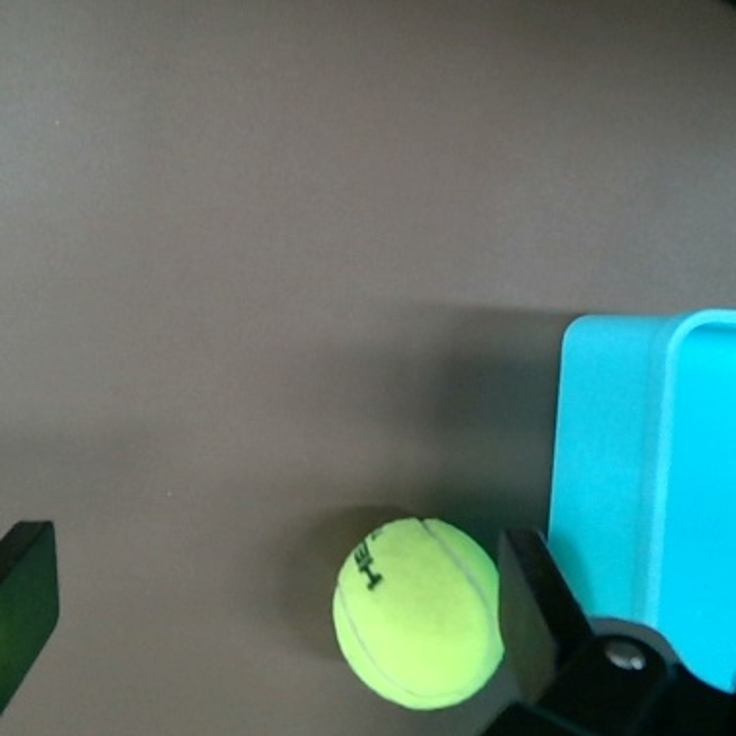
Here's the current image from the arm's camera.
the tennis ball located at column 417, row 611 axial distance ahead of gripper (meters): 0.07
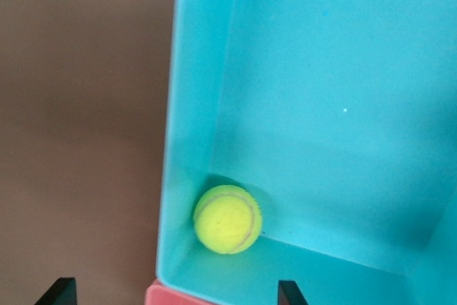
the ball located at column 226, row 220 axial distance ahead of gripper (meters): 0.14
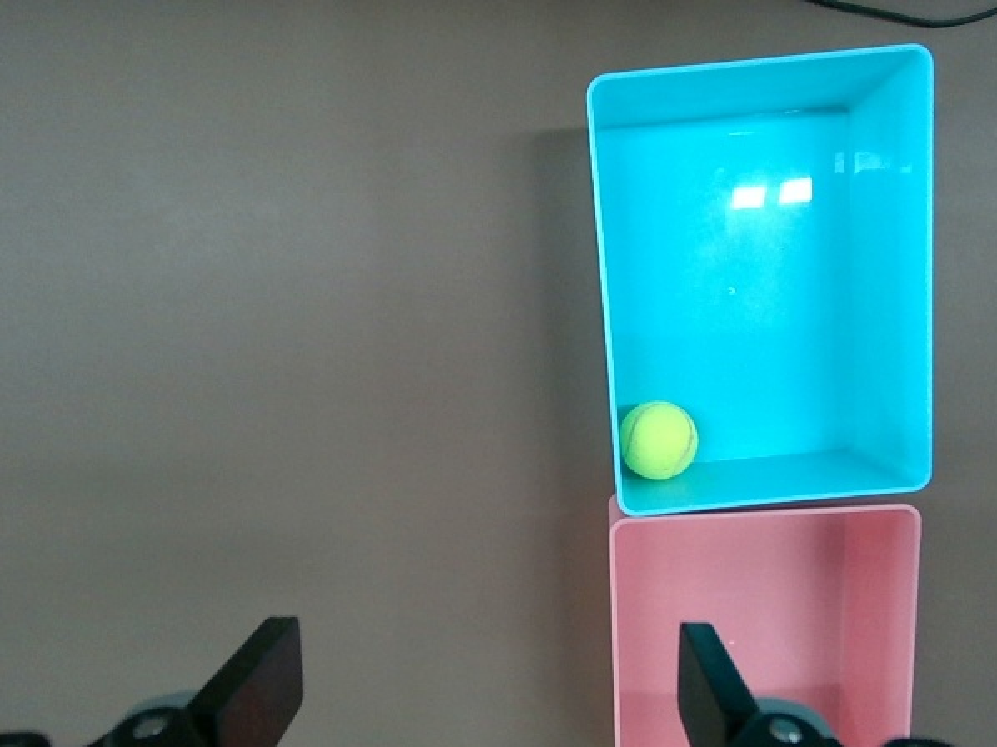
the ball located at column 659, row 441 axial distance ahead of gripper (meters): 0.37
